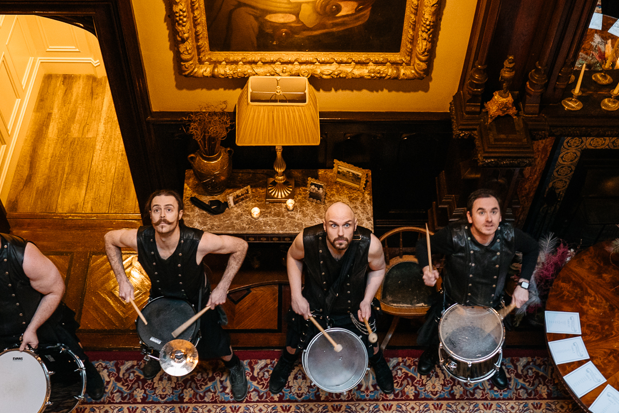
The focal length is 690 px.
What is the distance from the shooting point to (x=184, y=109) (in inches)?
193

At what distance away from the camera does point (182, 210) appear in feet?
14.2

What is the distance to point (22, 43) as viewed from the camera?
22.8 ft

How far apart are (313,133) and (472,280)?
136 centimetres

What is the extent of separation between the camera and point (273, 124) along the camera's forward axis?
448 centimetres

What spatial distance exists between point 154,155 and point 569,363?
10.2 feet

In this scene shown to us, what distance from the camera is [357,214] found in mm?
4975

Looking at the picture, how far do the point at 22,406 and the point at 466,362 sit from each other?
2524mm

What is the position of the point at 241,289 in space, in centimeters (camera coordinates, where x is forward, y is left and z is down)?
(524, 52, 63)

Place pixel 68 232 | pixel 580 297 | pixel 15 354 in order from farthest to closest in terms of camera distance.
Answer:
pixel 68 232
pixel 580 297
pixel 15 354

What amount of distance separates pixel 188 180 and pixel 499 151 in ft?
7.16

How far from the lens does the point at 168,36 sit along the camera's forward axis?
14.7 feet

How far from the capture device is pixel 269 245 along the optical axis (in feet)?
17.6

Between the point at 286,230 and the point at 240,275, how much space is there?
797 millimetres

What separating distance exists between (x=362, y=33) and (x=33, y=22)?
13.3 ft

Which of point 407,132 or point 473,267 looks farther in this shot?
point 407,132

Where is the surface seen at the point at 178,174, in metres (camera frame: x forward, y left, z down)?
(5.23, 1.00, -0.24)

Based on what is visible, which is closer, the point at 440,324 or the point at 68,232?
the point at 440,324

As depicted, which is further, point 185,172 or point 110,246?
point 185,172

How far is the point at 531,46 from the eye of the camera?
171 inches

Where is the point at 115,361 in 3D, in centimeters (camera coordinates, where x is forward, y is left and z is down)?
(484, 138, 110)

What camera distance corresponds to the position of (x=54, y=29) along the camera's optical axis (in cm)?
711

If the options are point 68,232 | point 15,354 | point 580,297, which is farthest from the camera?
point 68,232
